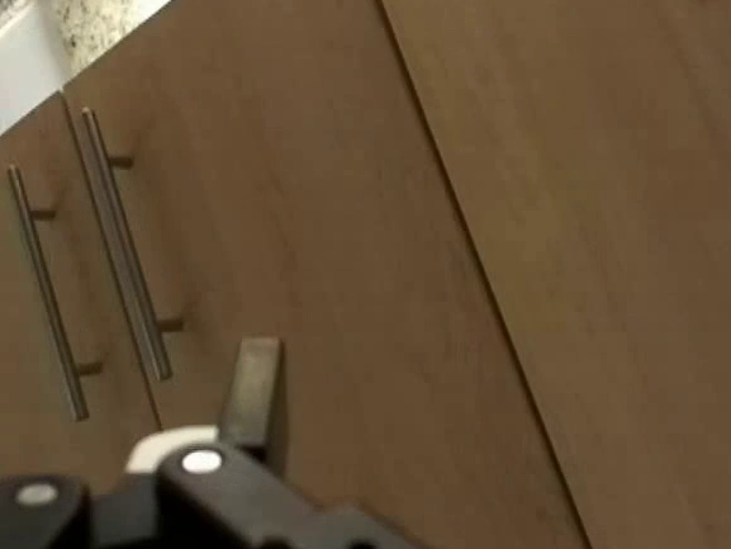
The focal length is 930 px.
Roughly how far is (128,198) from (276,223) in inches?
5.50

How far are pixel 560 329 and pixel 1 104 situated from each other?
99.7 centimetres

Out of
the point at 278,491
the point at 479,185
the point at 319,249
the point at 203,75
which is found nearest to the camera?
the point at 278,491

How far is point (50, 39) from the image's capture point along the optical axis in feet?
3.898

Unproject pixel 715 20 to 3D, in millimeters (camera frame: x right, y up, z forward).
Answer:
(171, 124, 456)

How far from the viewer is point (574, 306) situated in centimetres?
49.1

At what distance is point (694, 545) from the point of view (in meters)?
0.455

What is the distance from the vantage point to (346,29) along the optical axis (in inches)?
22.67

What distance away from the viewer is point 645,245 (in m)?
0.472

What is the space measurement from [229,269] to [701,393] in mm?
313

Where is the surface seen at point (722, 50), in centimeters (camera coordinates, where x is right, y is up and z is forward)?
(17.4, 10.9, 45.4)

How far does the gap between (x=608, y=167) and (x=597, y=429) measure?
0.446 feet

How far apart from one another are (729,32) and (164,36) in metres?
0.385

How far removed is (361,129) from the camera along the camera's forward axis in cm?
56.8

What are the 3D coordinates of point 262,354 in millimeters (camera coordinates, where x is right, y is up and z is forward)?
(-16, -13, 146)

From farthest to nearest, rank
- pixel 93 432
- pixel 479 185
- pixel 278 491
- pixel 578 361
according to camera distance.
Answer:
pixel 93 432, pixel 479 185, pixel 578 361, pixel 278 491

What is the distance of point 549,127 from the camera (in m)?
0.502

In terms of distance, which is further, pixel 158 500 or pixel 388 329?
pixel 388 329

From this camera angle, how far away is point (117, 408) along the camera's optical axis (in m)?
0.679

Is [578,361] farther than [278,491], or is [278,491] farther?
[578,361]

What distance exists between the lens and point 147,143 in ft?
2.191

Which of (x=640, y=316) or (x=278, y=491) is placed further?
(x=640, y=316)

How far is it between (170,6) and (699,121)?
15.04 inches
